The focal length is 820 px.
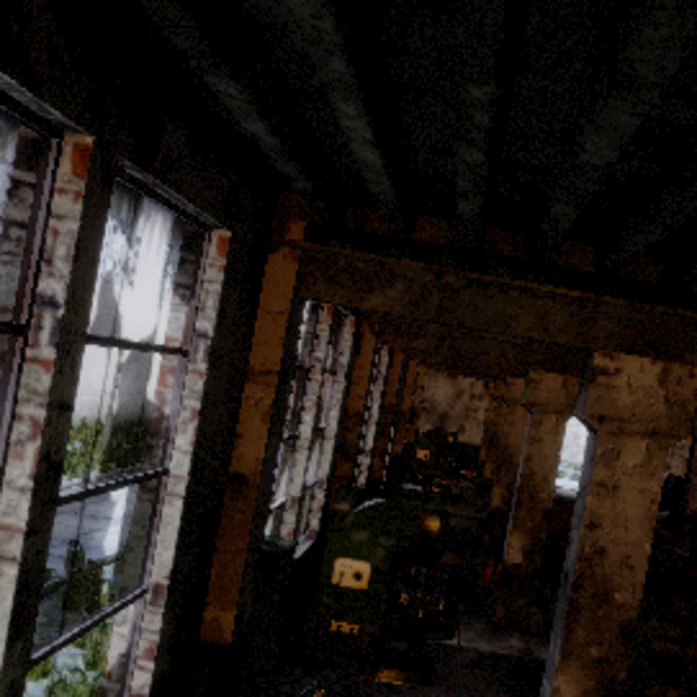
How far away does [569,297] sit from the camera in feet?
20.0

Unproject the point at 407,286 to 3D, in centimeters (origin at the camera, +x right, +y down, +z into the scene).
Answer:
(50, -46, 638)

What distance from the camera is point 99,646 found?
8.90 meters

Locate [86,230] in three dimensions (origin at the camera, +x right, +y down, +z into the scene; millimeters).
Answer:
(-1041, -472, 3589)

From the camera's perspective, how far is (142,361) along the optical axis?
31.5m

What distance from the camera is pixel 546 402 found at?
11961 millimetres

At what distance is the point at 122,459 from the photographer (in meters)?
21.8

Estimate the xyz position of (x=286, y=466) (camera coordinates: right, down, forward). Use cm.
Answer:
(-66, 140, 972)

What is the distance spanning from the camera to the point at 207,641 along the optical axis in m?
6.38

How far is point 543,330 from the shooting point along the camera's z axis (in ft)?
20.6

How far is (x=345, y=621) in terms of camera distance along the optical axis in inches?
370

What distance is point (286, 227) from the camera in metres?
6.45
